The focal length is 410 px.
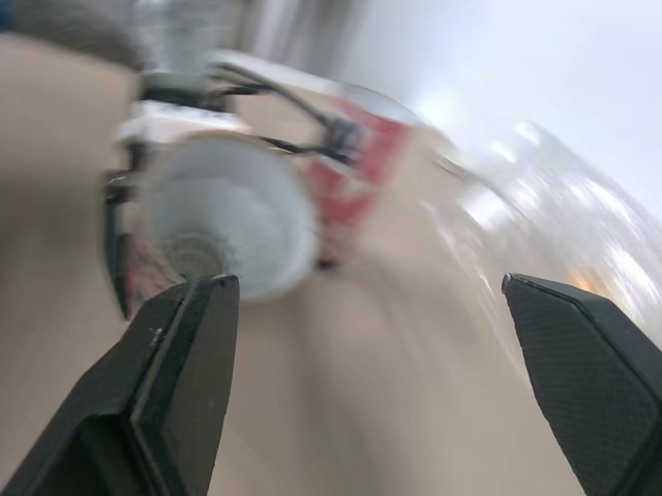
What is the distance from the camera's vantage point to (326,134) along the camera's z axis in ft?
1.077

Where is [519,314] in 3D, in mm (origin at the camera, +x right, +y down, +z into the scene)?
(45, 16, 96)

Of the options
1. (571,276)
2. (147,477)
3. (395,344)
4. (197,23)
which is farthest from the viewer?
(571,276)

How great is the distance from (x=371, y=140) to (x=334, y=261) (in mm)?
117

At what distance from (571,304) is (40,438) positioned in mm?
88

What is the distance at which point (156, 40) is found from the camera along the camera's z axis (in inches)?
9.64

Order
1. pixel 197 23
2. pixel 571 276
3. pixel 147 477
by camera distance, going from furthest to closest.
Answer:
pixel 571 276 → pixel 197 23 → pixel 147 477

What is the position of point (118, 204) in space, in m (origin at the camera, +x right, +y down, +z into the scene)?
(-0.119, -0.024, 0.223)

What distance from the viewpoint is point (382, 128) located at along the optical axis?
312 mm

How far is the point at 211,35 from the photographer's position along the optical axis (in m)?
0.255

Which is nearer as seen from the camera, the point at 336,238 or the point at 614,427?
the point at 614,427

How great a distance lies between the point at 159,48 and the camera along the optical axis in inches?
9.70

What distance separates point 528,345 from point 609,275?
38.1 centimetres

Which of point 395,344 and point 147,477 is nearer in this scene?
point 147,477

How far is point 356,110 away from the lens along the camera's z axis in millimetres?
310

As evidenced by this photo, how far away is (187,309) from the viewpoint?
7.3 centimetres

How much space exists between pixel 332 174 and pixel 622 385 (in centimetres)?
28.7

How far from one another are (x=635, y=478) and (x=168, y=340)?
7.5 cm

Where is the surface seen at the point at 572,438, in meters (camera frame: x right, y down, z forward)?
(0.045, 0.036, 0.074)

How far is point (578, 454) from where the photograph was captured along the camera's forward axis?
0.236ft

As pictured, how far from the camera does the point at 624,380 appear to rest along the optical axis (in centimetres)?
6.2

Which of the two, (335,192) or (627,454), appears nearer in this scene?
(627,454)

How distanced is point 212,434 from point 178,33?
25.0 centimetres
